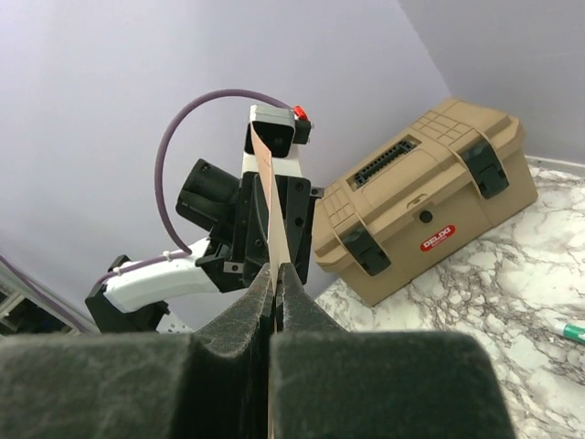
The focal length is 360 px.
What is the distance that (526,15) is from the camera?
0.589m

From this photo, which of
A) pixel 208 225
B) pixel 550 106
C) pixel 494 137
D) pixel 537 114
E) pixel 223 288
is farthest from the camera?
pixel 537 114

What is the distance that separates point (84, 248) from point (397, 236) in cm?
69.0

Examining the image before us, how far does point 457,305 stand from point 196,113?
0.661 m

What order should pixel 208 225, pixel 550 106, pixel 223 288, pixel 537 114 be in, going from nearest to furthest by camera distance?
1. pixel 208 225
2. pixel 223 288
3. pixel 550 106
4. pixel 537 114

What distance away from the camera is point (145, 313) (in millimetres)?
569

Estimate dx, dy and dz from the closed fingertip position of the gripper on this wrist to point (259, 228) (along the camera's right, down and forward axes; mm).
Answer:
(-25, -14, 160)

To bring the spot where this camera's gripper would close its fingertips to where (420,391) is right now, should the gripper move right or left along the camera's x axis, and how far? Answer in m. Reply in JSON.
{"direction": "right", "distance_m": 0.017}

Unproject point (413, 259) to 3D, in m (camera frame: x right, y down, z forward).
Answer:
(0.244, 0.077, 0.737)

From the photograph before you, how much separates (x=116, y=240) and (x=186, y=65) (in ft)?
1.388

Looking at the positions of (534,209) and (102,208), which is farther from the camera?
(102,208)

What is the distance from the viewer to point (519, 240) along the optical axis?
2.219ft

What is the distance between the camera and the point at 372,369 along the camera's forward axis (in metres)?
0.032

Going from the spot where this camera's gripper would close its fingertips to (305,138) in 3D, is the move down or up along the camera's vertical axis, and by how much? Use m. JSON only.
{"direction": "up", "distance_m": 0.096}

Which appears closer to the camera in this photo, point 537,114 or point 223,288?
point 223,288

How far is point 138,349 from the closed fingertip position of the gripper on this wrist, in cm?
11.6

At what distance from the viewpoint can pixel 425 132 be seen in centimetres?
74.0

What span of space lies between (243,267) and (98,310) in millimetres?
321

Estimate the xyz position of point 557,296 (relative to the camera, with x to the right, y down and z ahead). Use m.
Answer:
(0.413, 0.118, 0.558)

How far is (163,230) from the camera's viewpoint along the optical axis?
843 mm

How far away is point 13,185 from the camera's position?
0.736 metres

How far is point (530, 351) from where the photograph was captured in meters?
0.526

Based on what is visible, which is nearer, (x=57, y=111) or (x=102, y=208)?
(x=57, y=111)

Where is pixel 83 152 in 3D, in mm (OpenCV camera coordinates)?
(-448, -148, 751)

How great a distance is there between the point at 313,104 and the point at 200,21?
11.71 inches

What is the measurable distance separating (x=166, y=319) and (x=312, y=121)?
0.544m

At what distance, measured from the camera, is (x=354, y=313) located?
0.821 m
